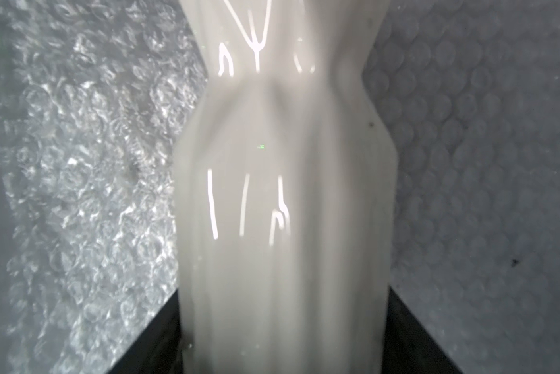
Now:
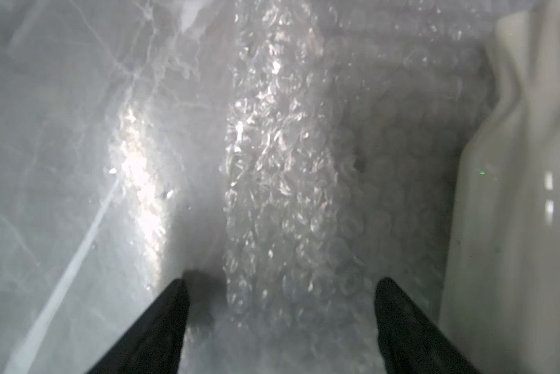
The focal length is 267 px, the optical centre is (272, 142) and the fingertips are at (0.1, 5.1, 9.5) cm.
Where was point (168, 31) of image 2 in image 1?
out of view
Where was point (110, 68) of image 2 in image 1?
out of view
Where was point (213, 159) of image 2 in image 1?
[0, 185]
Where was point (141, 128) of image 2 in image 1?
out of view
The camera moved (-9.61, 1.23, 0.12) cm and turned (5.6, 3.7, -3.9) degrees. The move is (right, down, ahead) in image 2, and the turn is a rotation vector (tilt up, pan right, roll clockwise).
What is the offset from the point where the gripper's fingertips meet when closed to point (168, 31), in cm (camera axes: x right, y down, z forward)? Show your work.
Same point in image 1: out of view, so can't triangulate
Depth ≈ 9.4 cm
Right of the camera ≈ -3.7 cm
Down from the camera ≈ -3.6 cm
Offset = (right, down, depth) − fingertips = (-3.7, -3.6, 9.4) − (0.1, 5.1, 9.5) = (-3.8, -8.7, -0.1) cm
Would closing now pinch that exact spot? no
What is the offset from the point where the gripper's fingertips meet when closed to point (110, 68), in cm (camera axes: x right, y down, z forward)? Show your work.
Same point in image 1: out of view, so can't triangulate
Depth ≈ 9.3 cm
Right of the camera ≈ -5.7 cm
Down from the camera ≈ -2.4 cm
Offset = (right, down, depth) − fingertips = (-5.7, -2.4, 9.3) − (0.1, 5.1, 9.5) = (-5.8, -7.5, -0.2) cm
Would closing now pinch that exact spot? no
